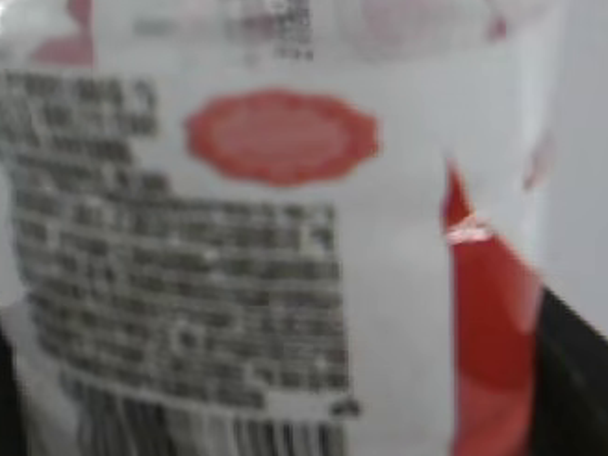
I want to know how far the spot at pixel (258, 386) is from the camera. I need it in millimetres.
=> The camera is 79 millimetres from the spot at pixel (258, 386).
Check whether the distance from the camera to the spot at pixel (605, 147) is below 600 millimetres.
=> yes
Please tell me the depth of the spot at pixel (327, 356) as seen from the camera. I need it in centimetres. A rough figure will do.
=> Estimated at 8 centimetres.
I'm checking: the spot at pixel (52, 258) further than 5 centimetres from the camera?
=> yes
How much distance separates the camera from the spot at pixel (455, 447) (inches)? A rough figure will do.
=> I'd estimate 3 inches.
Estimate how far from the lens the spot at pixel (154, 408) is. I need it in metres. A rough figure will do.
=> Estimated at 0.08 metres.
